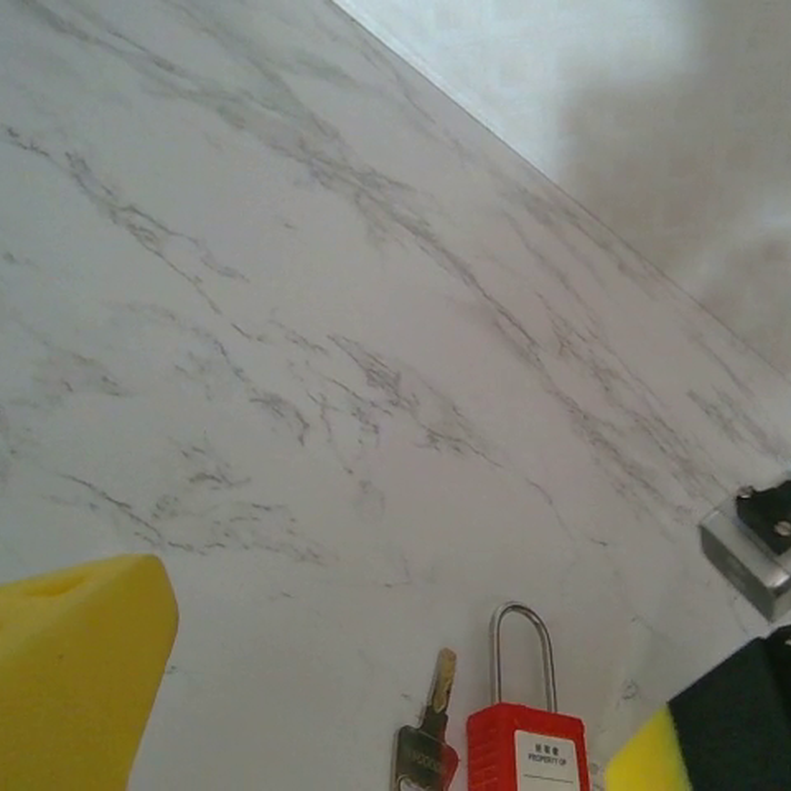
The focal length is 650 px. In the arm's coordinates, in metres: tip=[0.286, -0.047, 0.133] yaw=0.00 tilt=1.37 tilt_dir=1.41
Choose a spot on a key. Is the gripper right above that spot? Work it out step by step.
Key: pixel (427, 750)
Where the gripper would land: (194, 776)
Offset right in the picture ≈ 0.069 m
Offset up in the picture ≈ 0.019 m
Picture right, in the arm's axes = (cos(yaw), sin(yaw)) = (cos(0.00), sin(0.00)) = (1.000, 0.000)
Picture up, in the arm's axes = (-sin(yaw), cos(yaw)) = (0.000, 1.000)
Move = offset right × picture right + offset up × picture up = 0.069 × (1.000, 0.000) + 0.019 × (0.000, 1.000) = (0.069, 0.019) m
New position = tip + move = (0.286, -0.047) + (0.069, 0.019) = (0.355, -0.028) m
Distance to move = √(0.069² + 0.019²) = 0.072 m
Lined up (within 0.02 m)? 0.072 ≥ 0.02, so no
